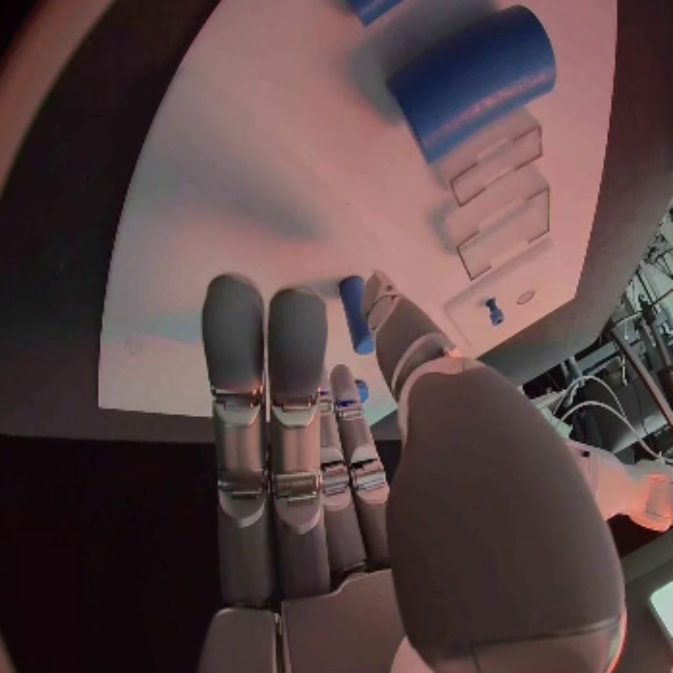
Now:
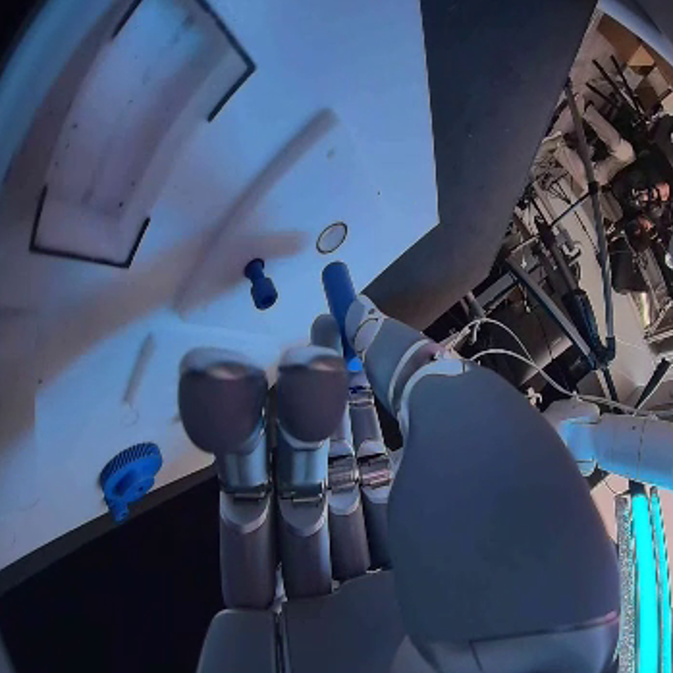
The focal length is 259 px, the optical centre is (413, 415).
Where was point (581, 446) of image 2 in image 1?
[659, 502]
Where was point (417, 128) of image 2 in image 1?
[580, 244]
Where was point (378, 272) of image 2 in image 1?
[532, 322]
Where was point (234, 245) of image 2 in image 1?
[489, 284]
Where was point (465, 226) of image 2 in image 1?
[589, 300]
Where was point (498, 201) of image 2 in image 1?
[613, 278]
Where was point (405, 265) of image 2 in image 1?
[547, 321]
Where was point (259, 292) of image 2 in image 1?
[496, 313]
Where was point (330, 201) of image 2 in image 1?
[533, 276]
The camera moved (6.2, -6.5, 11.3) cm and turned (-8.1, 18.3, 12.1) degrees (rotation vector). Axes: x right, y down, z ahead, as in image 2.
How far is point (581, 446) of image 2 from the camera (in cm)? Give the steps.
In image 1: (659, 502)
Lens distortion: too large to triangulate
Depth ≈ 42.2 cm
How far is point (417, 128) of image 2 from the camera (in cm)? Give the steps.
In image 1: (580, 244)
Lens distortion: too large to triangulate
Depth ≈ 11.6 cm
